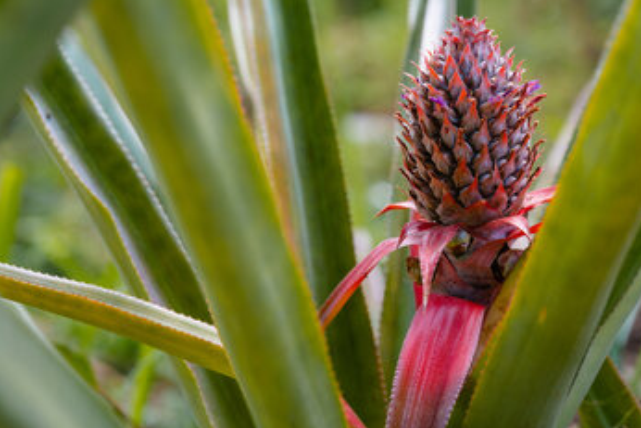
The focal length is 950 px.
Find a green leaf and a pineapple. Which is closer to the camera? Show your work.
Green leaf: at (110, 314), depth ~ 34.6 cm
Pineapple: at (467, 160), depth ~ 43.0 cm
Comparison: 34.6 < 43.0
Answer: green leaf
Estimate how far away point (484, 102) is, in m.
0.442
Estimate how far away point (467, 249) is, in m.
0.424
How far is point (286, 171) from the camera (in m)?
0.497
